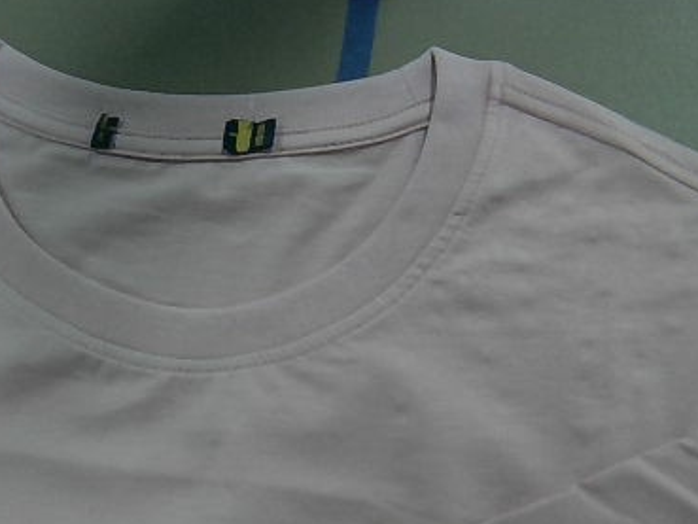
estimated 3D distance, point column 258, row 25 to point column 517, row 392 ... 15.1 centimetres.
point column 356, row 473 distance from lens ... 24.5 centimetres.
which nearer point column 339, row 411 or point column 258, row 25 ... Point column 339, row 411.
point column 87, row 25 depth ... 31.2 centimetres.
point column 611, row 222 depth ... 26.4 centimetres.
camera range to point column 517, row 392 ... 24.9 centimetres.
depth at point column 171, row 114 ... 29.4 centimetres.
